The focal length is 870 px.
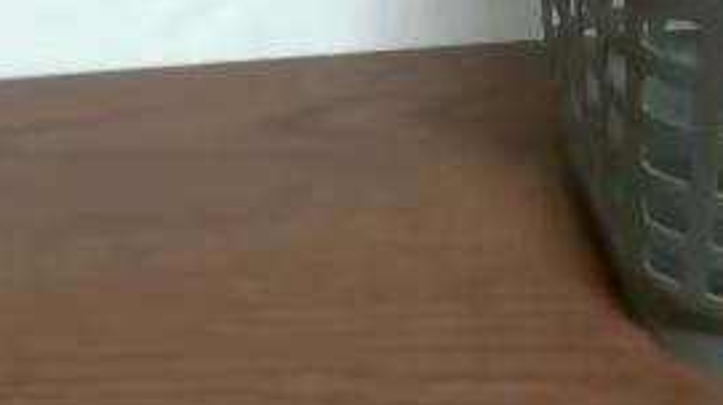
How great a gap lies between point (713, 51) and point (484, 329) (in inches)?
6.55

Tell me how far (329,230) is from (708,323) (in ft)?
0.625

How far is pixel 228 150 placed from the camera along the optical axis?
51.5cm

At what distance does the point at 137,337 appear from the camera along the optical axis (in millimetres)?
380

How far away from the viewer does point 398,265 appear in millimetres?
408

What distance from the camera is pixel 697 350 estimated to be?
331 mm

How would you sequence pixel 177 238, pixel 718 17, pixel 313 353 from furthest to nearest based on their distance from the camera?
pixel 177 238, pixel 313 353, pixel 718 17

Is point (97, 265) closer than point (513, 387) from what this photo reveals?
No

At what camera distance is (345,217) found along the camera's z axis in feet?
1.467

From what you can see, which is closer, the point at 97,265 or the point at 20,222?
the point at 97,265

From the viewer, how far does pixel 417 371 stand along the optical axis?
13.67 inches

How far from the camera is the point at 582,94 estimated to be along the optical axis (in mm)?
360

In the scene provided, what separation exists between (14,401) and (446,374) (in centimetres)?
17.0

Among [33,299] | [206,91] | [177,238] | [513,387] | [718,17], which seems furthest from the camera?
[206,91]

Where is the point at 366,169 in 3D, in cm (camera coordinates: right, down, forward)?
(0.4, -1.9, 48.5)

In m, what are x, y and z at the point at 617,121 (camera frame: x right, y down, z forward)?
(0.093, -0.030, 0.309)

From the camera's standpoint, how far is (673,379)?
1.084 ft

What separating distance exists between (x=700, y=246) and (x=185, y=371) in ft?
0.676

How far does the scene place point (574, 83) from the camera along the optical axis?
376 mm

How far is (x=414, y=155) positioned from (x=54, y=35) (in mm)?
285

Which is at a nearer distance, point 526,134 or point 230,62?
point 526,134

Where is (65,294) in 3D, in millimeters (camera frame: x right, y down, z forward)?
(-134, 42, 408)

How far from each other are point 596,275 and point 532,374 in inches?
2.84
